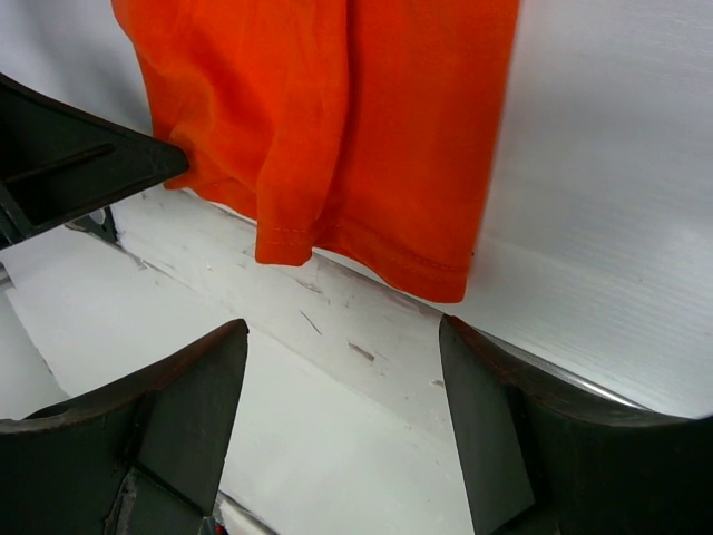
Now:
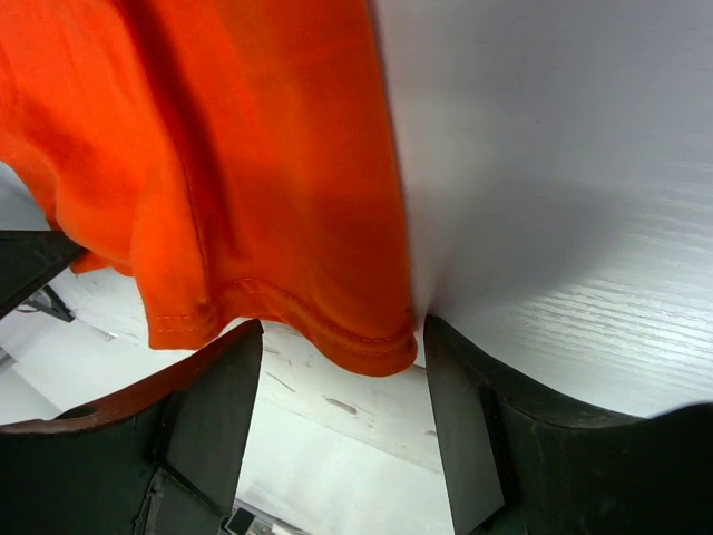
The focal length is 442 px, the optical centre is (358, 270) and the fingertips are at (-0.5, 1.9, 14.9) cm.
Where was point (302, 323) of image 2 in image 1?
[372, 253]
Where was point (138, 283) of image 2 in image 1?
[253, 202]
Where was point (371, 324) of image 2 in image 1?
[444, 252]
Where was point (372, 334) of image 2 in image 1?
[442, 261]
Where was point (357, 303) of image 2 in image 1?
[439, 232]
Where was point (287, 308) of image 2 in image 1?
[361, 240]
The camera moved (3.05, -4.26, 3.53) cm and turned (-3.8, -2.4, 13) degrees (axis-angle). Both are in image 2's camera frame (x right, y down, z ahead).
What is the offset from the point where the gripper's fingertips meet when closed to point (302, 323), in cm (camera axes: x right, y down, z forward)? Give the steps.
Match in image 1: (372, 253)
Lens distortion: small
Corrected for the turn = (372, 253) rotated by (3.8, 2.4, -13) degrees = (383, 219)
Shift in y = 219 - 323 = -104 px
Pixels from centre = 219 - 270 = -51 px
Depth = (focal length * move down - pixels from centre * move ahead) / shift = (442 * (-4.26) - (-51) * 3.53) / (-104) = (-1882.92 - (-180.03)) / (-104) = -1702.89 / (-104) = 16.4 cm
Right of the camera = (x - centre x) * depth / focal length = (302 - 358) * 16.4 / 442 = -2.1 cm
Down from the camera = (y - centre y) * depth / focal length = (323 - 270) * 16.4 / 442 = 2.0 cm
From the fingertips = (right, down, depth) - fingertips = (-2.1, 2.0, 16.4) - (-0.5, 1.9, 14.9) = (-1.6, 0.1, 1.5) cm
Between the fingers? maybe
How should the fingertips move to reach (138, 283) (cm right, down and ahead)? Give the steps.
Match in image 1: (253, 202)
Lens distortion: small
Corrected for the turn = (253, 202) rotated by (3.8, 2.4, -13) degrees = (255, 196)
Shift in x = 255 - 138 = 117 px
Pixels from centre = 255 - 358 = -103 px
Depth = (focal length * move right - pixels from centre * move ahead) / shift = (442 * 3.05 - (-103) * 3.53) / 117 = (1348.1 - (-363.59)) / 117 = 1711.69 / 117 = 14.6 cm
Right of the camera = (x - centre x) * depth / focal length = (138 - 358) * 14.6 / 442 = -7.3 cm
Down from the camera = (y - centre y) * depth / focal length = (283 - 270) * 14.6 / 442 = 0.4 cm
From the fingertips = (right, down, depth) - fingertips = (-7.3, 0.4, 14.6) - (-0.5, 1.9, 14.9) = (-6.8, -1.5, -0.3) cm
Between the fingers? no
